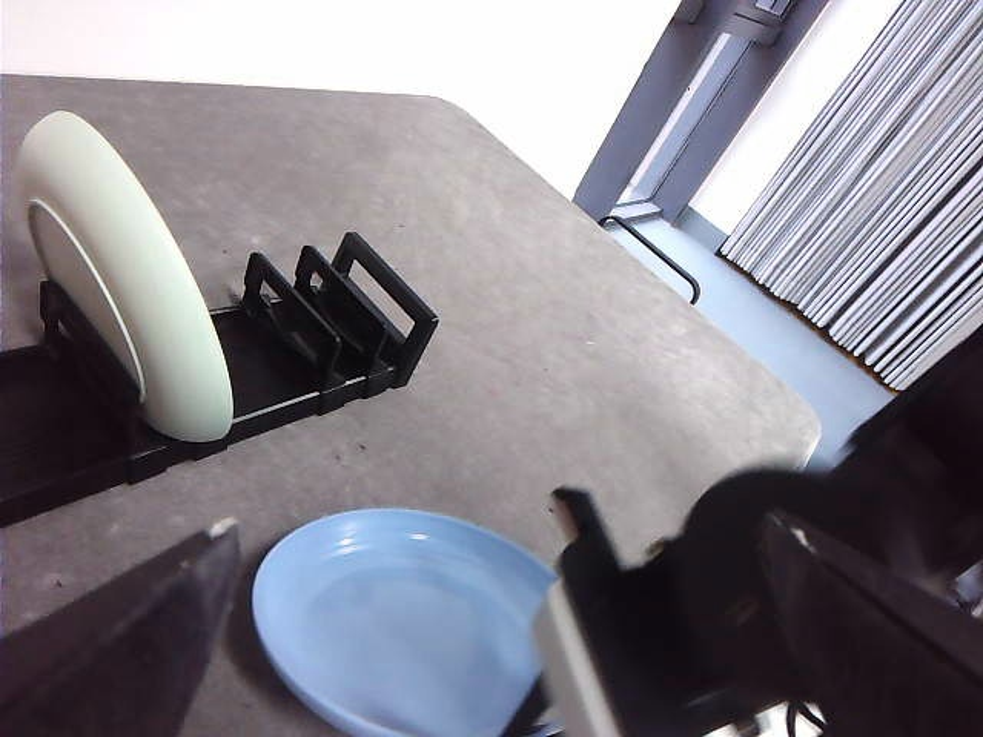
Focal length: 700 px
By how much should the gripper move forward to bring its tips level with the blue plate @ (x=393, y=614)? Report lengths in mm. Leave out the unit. 255
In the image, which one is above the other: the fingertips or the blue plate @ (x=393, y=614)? the fingertips
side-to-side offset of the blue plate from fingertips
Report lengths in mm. left: 70
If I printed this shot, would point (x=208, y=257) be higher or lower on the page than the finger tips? higher
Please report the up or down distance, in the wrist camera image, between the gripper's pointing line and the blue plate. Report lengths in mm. down: 230
